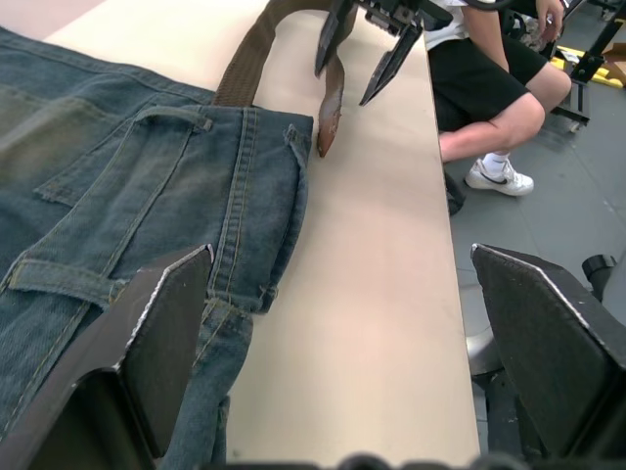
**How far does the surface at <122, 89> lie from the point of view of this shot?
A) 320 mm
B) 101 mm
C) 180 mm
D) 569 mm**
A)

**Now find how far the surface at <463, 371> is from the surface at <122, 89>.
A) 957 mm
B) 194 mm
C) 331 mm
D) 562 mm**
C)

**camera to the surface at <133, 82> distance pls
A) 1424 mm
B) 2957 mm
C) 686 mm
D) 330 mm**
D)

**Along the viewing direction, how far away is the surface at <494, 276>?
A) 92 mm
B) 45 mm
C) 190 mm
D) 22 mm**
A)

**What's the length of the vector from the surface at <494, 276> to the surface at <132, 19>?
A) 229 mm
B) 106 mm
C) 494 mm**
C)

